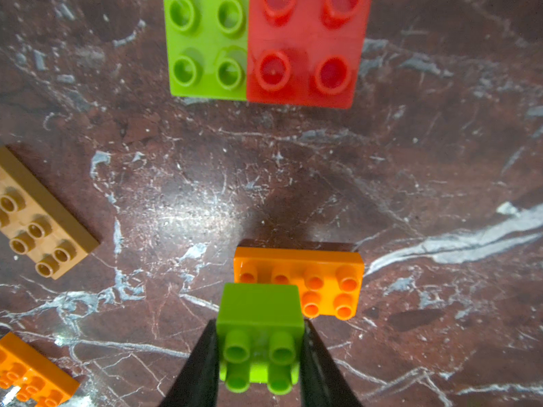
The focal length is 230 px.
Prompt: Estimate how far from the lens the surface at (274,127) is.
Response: 10.0 centimeters

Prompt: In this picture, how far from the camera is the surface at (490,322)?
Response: 13.6 centimeters

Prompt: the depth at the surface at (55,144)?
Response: 10.5 centimeters

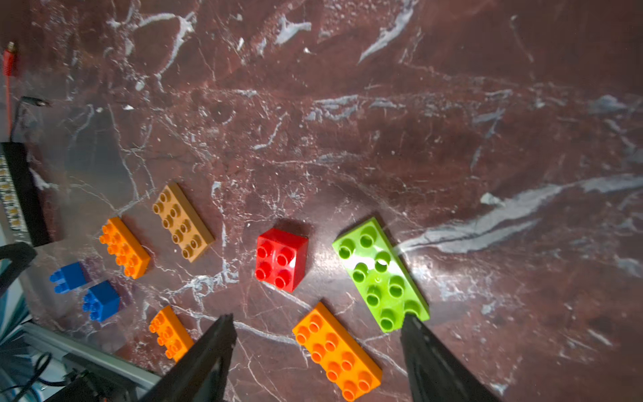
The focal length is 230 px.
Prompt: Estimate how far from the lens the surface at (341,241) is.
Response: 14.8 centimeters

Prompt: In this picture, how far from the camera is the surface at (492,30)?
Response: 10.6 centimeters

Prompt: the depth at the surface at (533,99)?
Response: 10.5 centimeters

